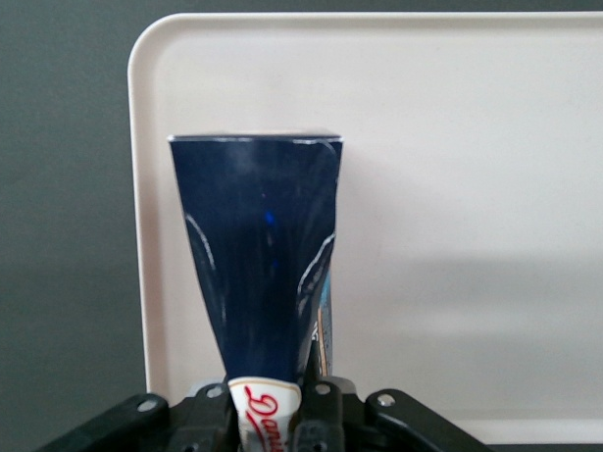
<question>How far is the box near (x=261, y=247) from me, looking through this camera?</question>
<answer>76 millimeters</answer>
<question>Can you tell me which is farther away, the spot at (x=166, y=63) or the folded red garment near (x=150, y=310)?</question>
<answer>I can't spot any folded red garment.</answer>
<question>Which object lies further away from the lens, the spot at (x=541, y=244) or the spot at (x=283, y=376)?</question>
<answer>the spot at (x=541, y=244)</answer>
<question>Say the depth of the spot at (x=122, y=334).</question>
<answer>236 millimeters</answer>
